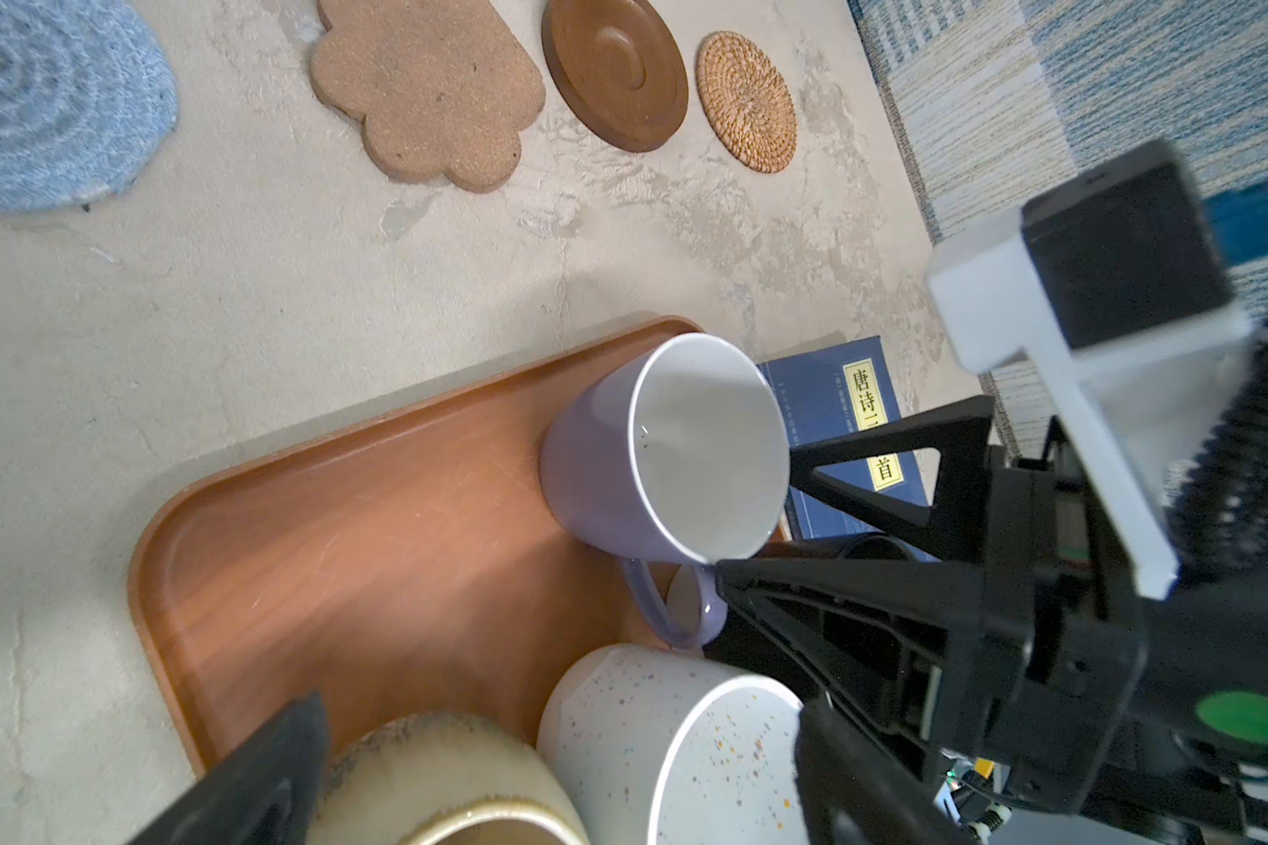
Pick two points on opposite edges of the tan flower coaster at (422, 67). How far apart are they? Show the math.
Real size ≈ 12.4 cm
Opposite edges: (318, 96), (544, 96)
Apparent size = 544 - 318 = 226 px
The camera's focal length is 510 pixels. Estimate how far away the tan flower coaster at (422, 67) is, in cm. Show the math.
Distance = focal length · real size / apparent size = 510 · 12.4 / 226 = 28.0 cm
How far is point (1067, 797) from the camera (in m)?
0.133
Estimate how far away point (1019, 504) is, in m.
0.149
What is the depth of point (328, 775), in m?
0.164
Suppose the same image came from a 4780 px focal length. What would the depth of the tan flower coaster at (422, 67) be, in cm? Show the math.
Distance = focal length · real size / apparent size = 4780 · 12.4 / 226 = 262.3 cm
